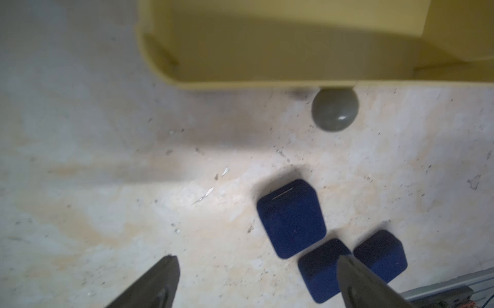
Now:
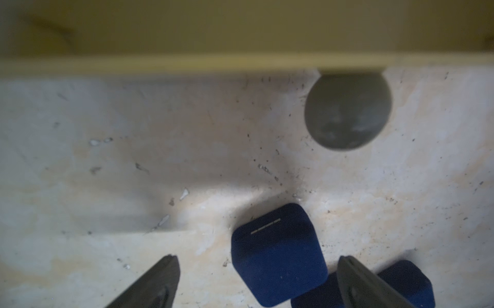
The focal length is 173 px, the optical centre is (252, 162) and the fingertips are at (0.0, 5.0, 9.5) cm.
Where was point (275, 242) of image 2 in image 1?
[291, 202]
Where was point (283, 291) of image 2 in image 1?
[295, 244]
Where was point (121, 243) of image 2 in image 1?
[176, 210]
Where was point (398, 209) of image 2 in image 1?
[373, 186]
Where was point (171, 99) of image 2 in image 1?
[224, 103]
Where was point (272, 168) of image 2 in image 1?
[285, 152]
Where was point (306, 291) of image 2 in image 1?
[311, 247]
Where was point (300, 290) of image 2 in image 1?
[308, 244]
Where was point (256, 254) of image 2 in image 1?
[277, 212]
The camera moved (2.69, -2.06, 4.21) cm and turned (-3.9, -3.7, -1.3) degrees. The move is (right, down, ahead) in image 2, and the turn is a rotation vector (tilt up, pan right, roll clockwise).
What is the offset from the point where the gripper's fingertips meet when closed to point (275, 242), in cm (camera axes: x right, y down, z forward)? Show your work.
In image 1: (291, 202)
Lens distortion: small
Without the rotation = (291, 202) rotated by (3.9, 3.7, 1.3) degrees = (302, 191)
Disparity in y = 191 - 242 = -51 px
Pixels from centre = 191 - 162 = 29 px
Depth = (focal length * move down - pixels from centre * move ahead) / disparity = (173 * (-2.06) - 29 * 4.21) / (-51) = (-356.38 - 122.09) / (-51) = -478.47 / (-51) = 9.4 cm
Right of the camera: about 1.3 cm
Down from the camera: about 4.0 cm
From the fingertips = (right, down, depth) - fingertips = (1.3, 4.0, 9.4) - (0.0, 5.0, 9.5) = (1.3, -1.0, -0.1) cm
Between the fingers? yes
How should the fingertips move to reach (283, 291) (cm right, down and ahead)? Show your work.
In image 1: (295, 244)
Lens distortion: small
Without the rotation = (295, 244) rotated by (3.9, 3.7, 1.3) degrees = (304, 232)
Disparity in y = 232 - 291 = -59 px
Pixels from centre = 232 - 162 = 70 px
Depth = (focal length * move down - pixels from centre * move ahead) / disparity = (173 * (-2.06) - 70 * 4.21) / (-59) = (-356.38 - 294.7) / (-59) = -651.08 / (-59) = 11.0 cm
Right of the camera: about 2.0 cm
Down from the camera: about 7.7 cm
From the fingertips = (right, down, depth) - fingertips = (2.0, 7.7, 11.0) - (0.0, 5.0, 9.5) = (2.0, 2.7, 1.5) cm
Between the fingers? no
